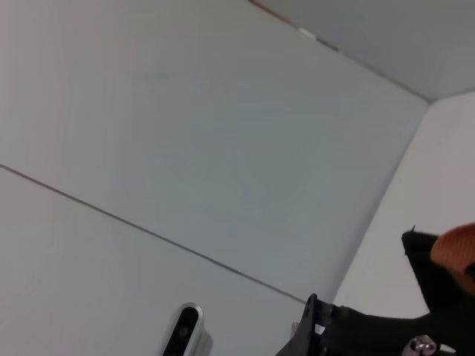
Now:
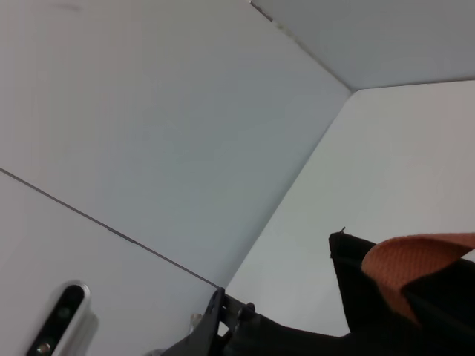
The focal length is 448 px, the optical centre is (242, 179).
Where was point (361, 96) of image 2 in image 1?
[439, 106]
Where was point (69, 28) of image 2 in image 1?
[161, 89]
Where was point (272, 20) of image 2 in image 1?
[338, 49]
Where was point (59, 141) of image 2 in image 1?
[162, 186]
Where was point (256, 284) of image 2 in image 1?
[356, 303]
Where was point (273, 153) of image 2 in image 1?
[357, 174]
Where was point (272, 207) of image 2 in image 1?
[363, 226]
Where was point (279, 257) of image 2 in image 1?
[376, 274]
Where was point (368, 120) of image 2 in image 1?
[450, 128]
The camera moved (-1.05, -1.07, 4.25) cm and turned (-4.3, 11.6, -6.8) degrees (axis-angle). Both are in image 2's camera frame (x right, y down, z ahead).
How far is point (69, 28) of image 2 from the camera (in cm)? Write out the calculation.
Match in image 1: (161, 89)
Lens distortion: small
Without the rotation = (161, 89) rotated by (4.3, -11.6, 6.8) degrees = (74, 32)
Shift in x = 74 − 69 = 5 px, too small to triangulate
Depth ≈ 60.1 cm
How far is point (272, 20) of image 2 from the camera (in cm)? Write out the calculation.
Match in image 1: (338, 49)
Lens distortion: small
Without the rotation = (338, 49) rotated by (4.3, -11.6, 6.8) degrees = (264, 23)
Shift in x = 264 − 272 = -8 px, too small to triangulate
Depth ≈ 69.5 cm
